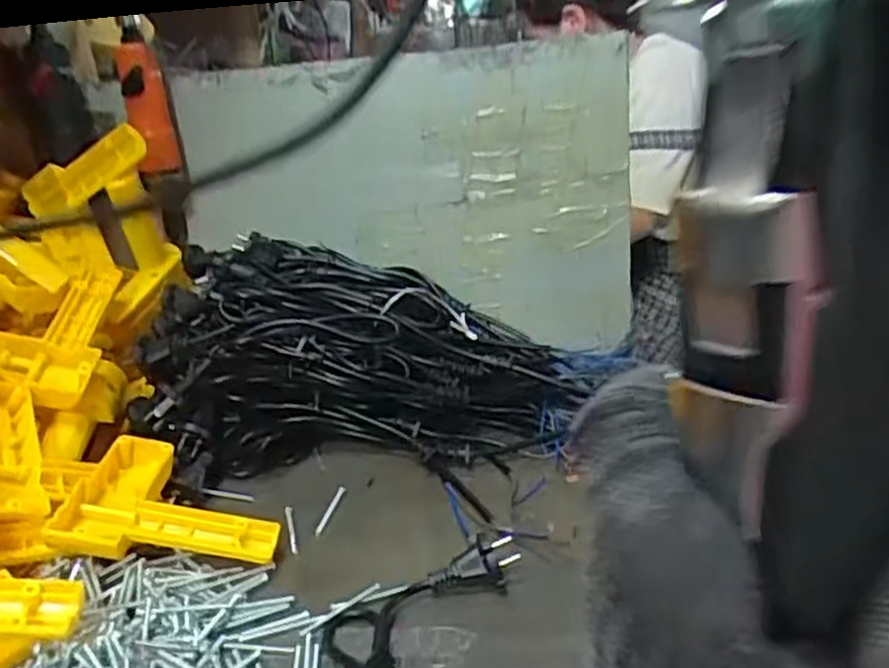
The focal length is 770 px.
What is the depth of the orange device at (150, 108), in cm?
70.6
